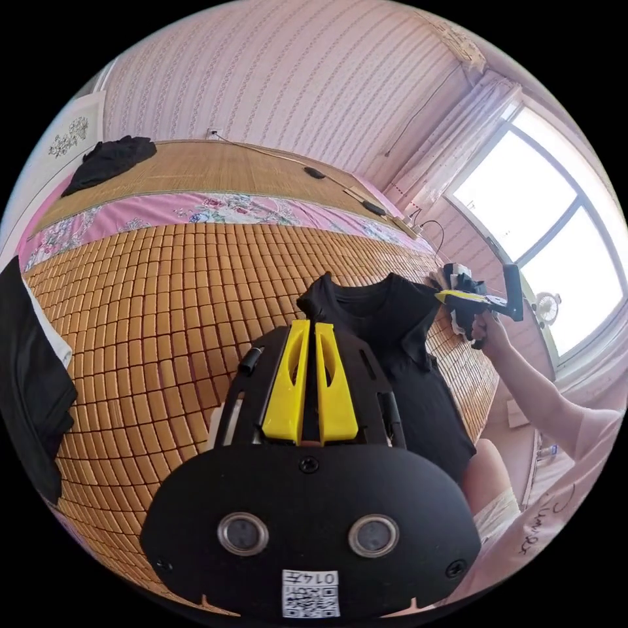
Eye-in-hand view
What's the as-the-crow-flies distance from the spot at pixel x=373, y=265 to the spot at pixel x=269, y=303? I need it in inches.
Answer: About 15.9 inches.
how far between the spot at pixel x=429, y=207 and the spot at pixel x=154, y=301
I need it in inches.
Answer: Roughly 86.1 inches in a straight line.
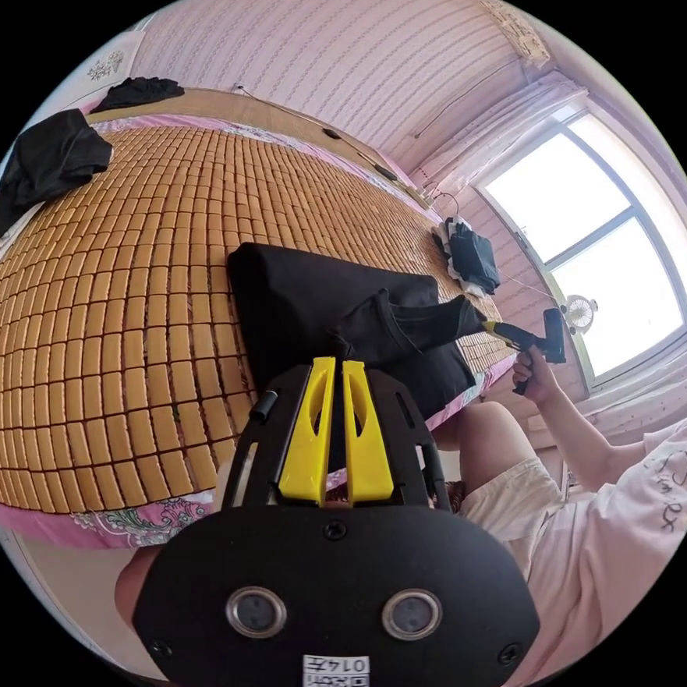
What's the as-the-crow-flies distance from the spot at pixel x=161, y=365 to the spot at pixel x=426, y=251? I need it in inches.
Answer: About 33.1 inches.
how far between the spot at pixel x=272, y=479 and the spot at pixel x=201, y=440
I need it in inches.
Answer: Roughly 6.1 inches in a straight line.
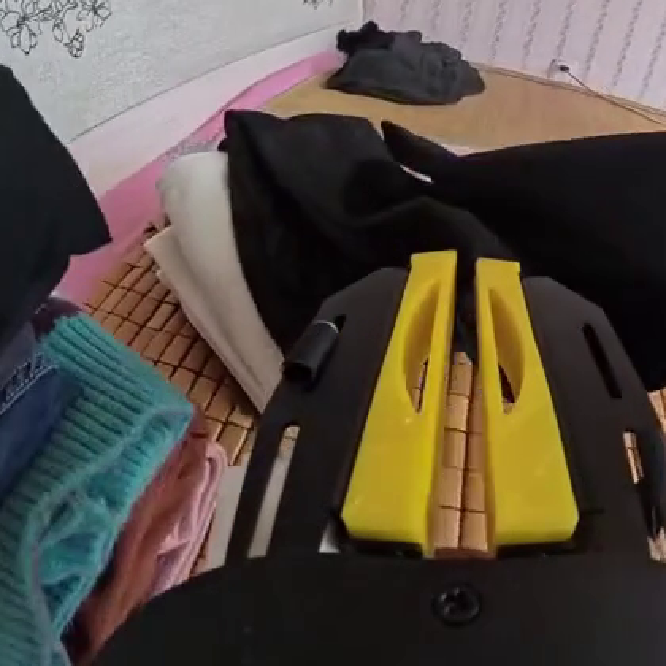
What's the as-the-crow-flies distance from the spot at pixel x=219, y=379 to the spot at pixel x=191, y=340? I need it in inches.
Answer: About 2.5 inches.
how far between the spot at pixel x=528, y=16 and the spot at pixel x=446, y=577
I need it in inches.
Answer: Roughly 76.9 inches in a straight line.
